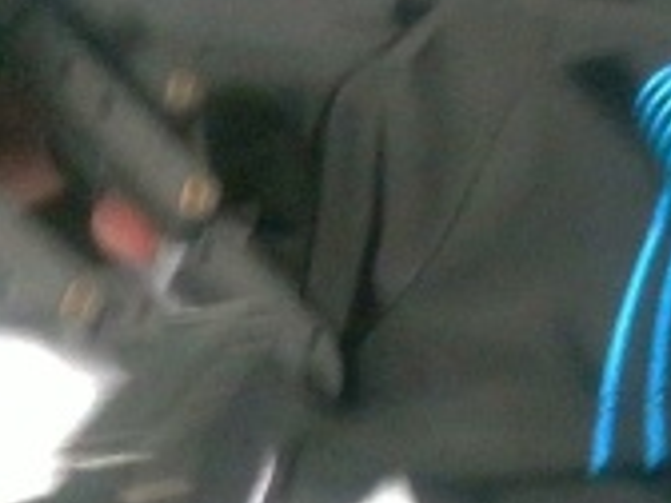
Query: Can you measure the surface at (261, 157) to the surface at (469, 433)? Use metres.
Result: 0.100
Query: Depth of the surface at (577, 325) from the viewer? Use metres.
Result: 0.176
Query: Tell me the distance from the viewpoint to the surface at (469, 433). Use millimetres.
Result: 170
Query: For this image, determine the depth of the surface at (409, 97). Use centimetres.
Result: 22.7
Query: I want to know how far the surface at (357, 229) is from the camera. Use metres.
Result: 0.208
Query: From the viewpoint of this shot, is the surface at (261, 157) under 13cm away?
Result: nope
